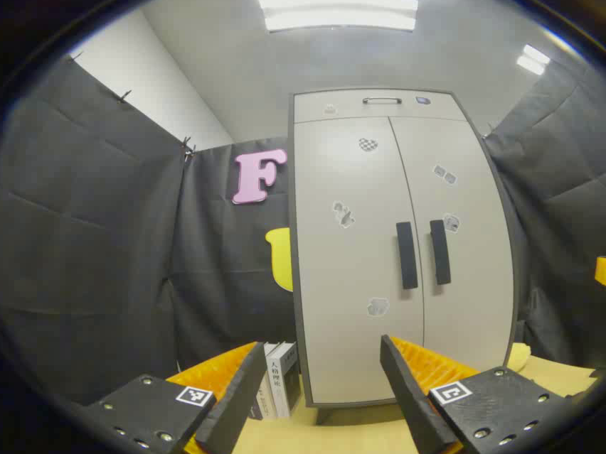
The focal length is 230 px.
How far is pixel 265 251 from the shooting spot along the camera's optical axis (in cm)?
104.1

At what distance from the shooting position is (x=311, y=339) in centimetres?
43.7

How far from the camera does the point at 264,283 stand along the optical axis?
1.002 m

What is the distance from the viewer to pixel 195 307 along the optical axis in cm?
98.3

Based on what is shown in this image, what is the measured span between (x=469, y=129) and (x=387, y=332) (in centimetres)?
65.6

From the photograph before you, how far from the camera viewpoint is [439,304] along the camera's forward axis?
0.394m

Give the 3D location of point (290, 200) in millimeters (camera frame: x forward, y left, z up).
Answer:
(517, 29, 69)

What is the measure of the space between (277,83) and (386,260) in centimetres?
229.7

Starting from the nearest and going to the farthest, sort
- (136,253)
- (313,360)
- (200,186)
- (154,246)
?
(313,360)
(136,253)
(154,246)
(200,186)

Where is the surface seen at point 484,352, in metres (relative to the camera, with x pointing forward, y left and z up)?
(0.334, -0.434, -0.347)

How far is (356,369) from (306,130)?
681 mm

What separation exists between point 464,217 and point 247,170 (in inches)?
42.18

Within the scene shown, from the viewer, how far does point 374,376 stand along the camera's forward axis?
1.259 feet

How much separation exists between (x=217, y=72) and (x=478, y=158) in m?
2.314

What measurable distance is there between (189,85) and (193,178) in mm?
1456

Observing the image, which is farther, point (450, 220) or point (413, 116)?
point (413, 116)

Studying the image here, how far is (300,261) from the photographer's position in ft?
1.576

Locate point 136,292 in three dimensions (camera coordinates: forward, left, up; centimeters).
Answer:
(74.0, 71.9, -30.6)

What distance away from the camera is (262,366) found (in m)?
0.127

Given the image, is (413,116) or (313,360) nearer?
(313,360)

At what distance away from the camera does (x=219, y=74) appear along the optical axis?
1646 mm

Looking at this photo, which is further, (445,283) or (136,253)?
(136,253)

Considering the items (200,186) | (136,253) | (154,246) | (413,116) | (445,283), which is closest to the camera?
(445,283)
